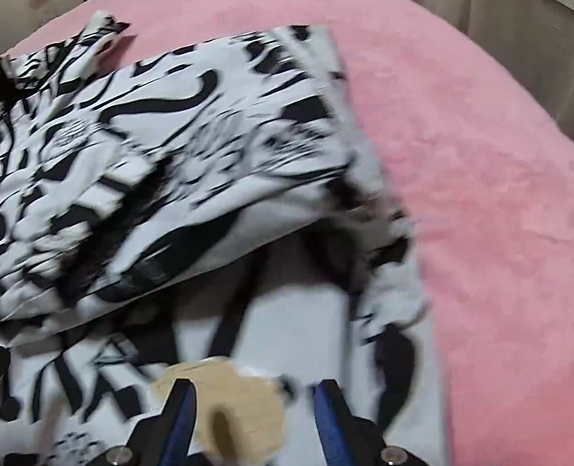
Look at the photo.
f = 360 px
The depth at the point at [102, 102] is 304 mm.
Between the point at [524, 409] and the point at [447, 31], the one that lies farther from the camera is the point at [447, 31].
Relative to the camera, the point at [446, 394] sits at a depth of 122 mm.
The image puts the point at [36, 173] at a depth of 269 mm.
